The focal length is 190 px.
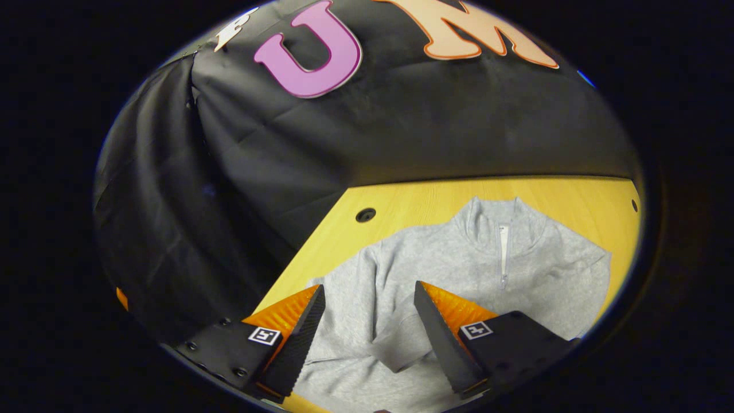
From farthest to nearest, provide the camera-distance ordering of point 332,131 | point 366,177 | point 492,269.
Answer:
point 366,177 > point 332,131 > point 492,269

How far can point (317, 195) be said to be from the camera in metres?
0.591

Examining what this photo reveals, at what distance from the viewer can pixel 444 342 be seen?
68 mm

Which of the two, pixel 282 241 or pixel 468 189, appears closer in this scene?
pixel 468 189

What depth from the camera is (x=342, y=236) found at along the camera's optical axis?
0.433m

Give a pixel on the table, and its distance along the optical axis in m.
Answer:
[413, 201], 0.439 m

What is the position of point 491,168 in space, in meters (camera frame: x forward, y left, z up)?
(0.361, -0.299, 0.118)

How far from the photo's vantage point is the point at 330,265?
368 mm

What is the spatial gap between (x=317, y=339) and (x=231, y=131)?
2.191 ft

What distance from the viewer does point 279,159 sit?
491 mm

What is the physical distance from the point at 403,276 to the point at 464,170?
320 millimetres

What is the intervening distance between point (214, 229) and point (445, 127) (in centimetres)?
93.8

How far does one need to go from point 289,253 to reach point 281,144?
1.836ft

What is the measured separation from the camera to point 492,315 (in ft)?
0.248

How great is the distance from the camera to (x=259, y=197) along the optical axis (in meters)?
0.583

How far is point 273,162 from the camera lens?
49.7cm

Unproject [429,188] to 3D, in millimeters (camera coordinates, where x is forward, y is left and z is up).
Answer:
(451, -158, 67)

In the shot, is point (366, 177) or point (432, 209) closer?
point (432, 209)

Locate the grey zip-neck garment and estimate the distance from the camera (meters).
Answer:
[459,269], 0.243 meters
